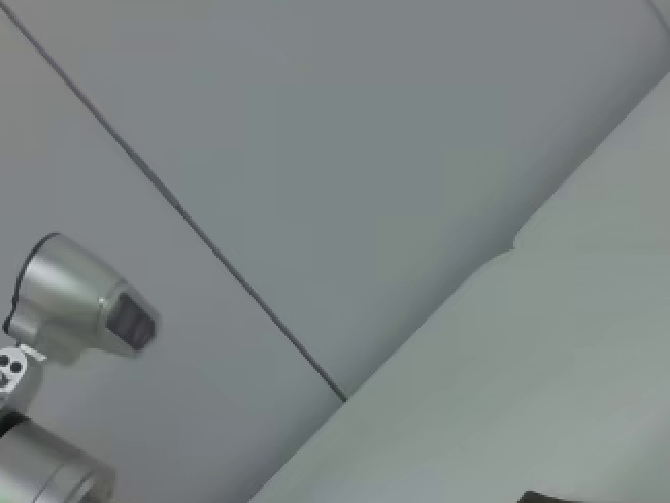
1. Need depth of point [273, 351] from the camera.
Estimated at 0.880 meters.
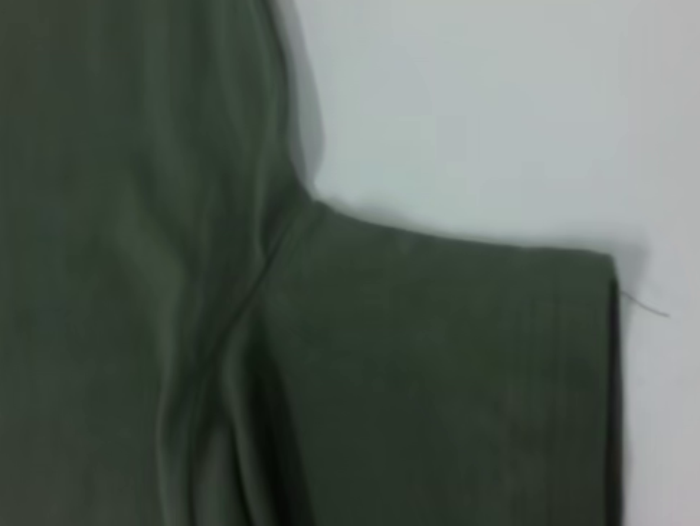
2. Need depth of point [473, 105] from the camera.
Estimated at 0.255 meters.
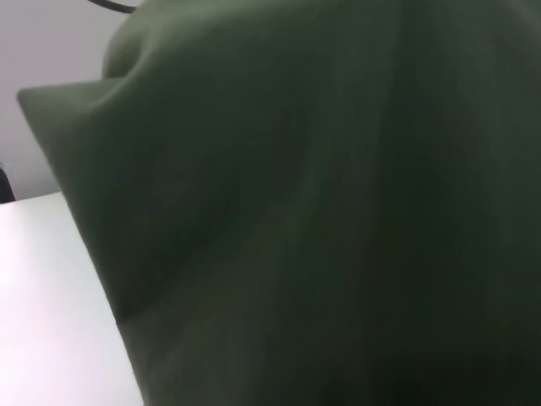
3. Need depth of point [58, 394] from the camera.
Estimated at 0.326 meters.
